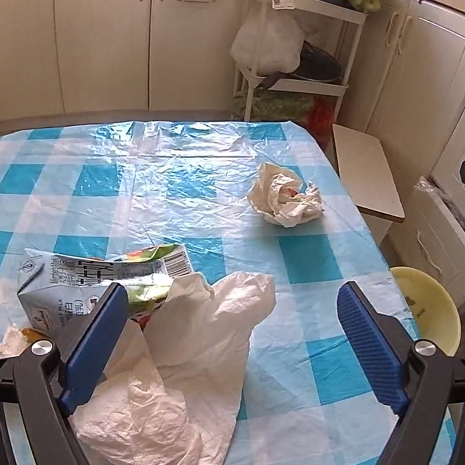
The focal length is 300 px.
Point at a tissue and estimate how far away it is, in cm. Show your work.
Pixel: (275, 195)
Edges: (254, 185), (320, 213)
Apparent span = √((320 - 254)² + (213 - 185)²) = 72 px
True span ≈ 7.6 cm
Depth = focal length · true span / apparent span = 300 · 7.6 / 72 = 31.7 cm
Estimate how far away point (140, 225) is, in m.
0.288
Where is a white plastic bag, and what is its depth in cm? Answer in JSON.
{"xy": [283, 37], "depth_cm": 77.8}
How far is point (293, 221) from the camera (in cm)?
27.5
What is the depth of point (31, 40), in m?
0.823
